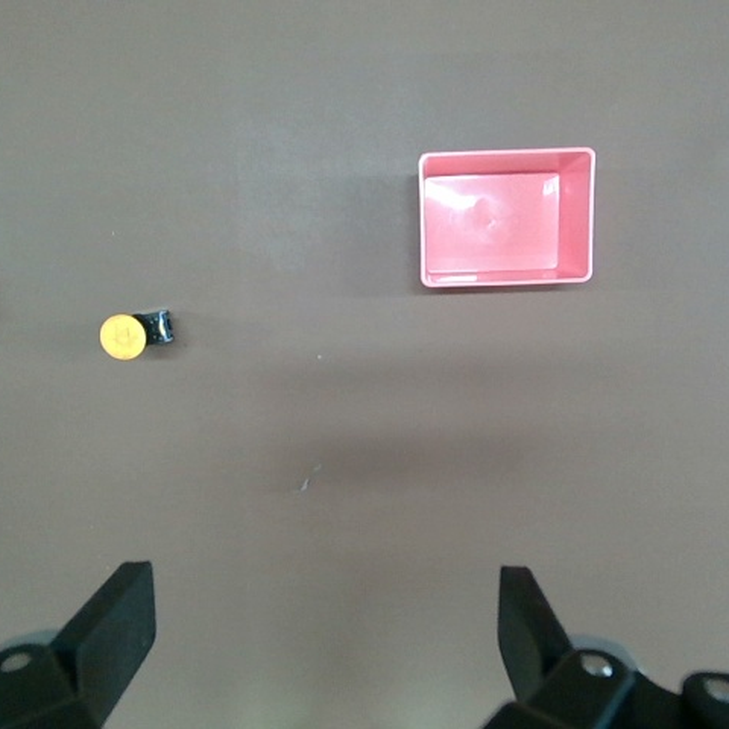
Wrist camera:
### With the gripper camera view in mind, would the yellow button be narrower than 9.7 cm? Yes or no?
yes

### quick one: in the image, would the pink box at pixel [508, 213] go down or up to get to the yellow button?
down

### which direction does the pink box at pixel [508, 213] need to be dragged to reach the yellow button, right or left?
left

